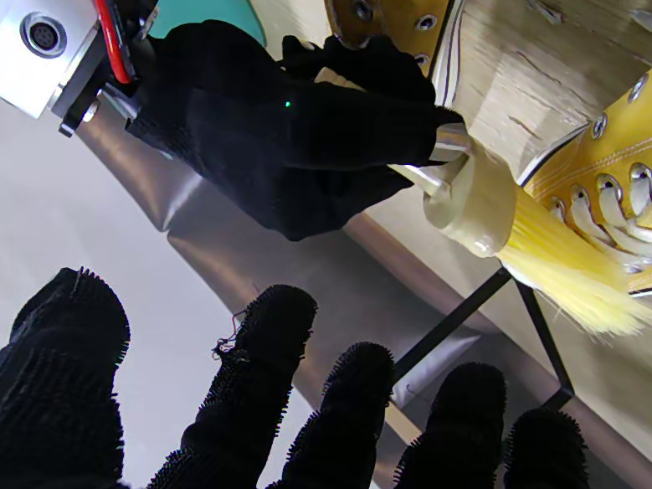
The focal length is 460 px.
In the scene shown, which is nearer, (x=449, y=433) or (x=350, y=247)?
(x=449, y=433)

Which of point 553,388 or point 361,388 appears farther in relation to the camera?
point 553,388

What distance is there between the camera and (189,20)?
395 millimetres

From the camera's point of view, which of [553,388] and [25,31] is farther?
[553,388]

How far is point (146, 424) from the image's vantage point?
569 millimetres

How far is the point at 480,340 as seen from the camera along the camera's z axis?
53.6cm

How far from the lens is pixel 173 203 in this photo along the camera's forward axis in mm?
675

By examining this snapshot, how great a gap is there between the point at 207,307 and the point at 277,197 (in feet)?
1.598

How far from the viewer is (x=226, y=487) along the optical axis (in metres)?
0.097

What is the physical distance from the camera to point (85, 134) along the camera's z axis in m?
0.712

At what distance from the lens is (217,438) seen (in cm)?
10.3

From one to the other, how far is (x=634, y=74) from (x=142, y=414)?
600 millimetres

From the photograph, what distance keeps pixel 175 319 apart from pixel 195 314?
0.030 meters

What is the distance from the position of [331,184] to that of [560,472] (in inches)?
4.77

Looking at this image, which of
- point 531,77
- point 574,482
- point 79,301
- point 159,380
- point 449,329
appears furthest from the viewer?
point 159,380

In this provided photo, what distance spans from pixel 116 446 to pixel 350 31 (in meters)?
0.204

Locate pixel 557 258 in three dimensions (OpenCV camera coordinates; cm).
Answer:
(8.6, 0.6, 18.5)

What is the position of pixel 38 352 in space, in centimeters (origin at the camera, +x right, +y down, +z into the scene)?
(-4.7, 1.8, 6.9)

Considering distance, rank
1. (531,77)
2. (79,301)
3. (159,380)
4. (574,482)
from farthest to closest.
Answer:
(159,380) → (531,77) → (574,482) → (79,301)

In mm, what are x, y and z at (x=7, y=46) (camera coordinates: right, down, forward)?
(-98, -61, 133)

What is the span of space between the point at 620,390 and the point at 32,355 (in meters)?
0.429

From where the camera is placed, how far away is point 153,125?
6.66 inches

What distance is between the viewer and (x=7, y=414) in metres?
0.061
